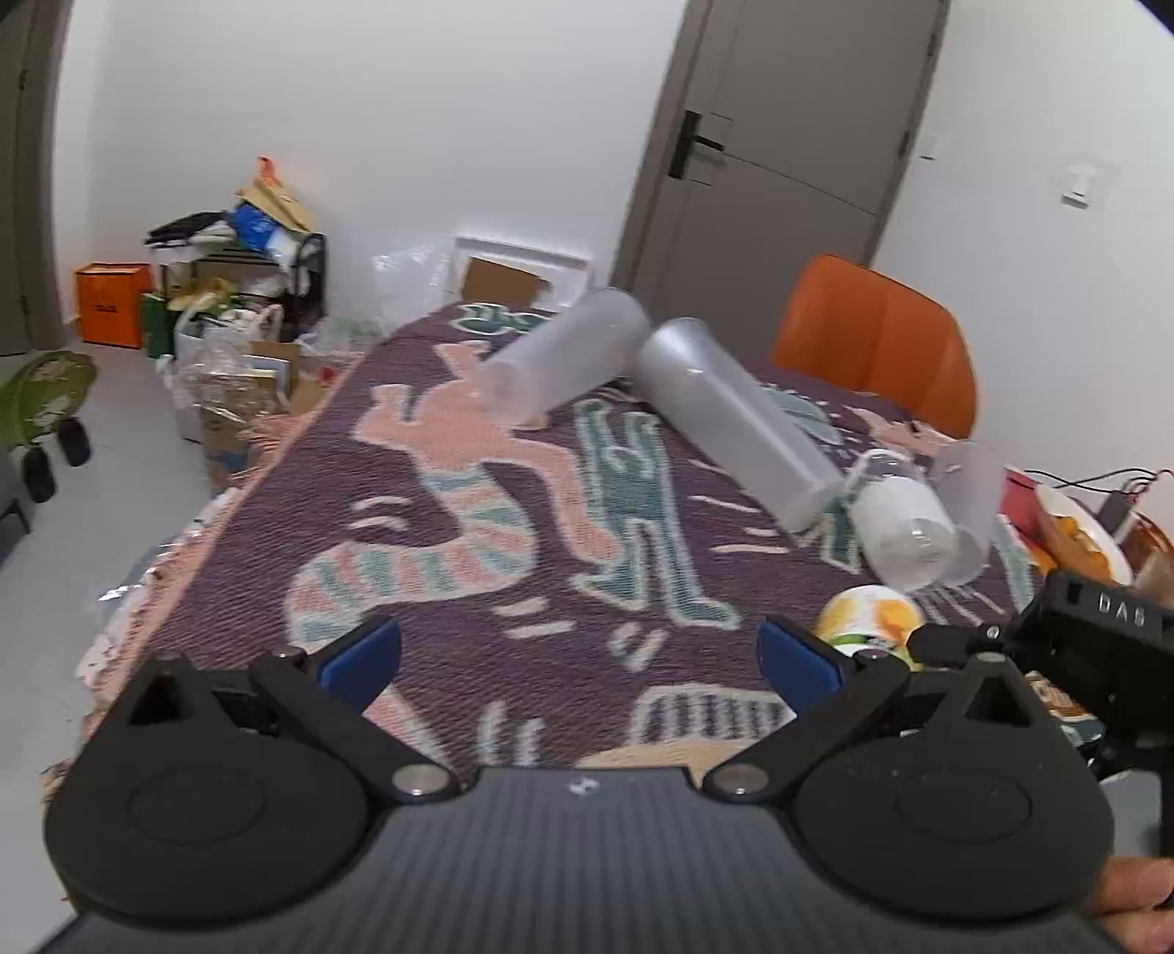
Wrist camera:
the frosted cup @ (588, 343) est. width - 6.3 cm
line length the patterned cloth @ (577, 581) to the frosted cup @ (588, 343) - 20.6 cm
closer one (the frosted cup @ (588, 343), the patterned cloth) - the patterned cloth
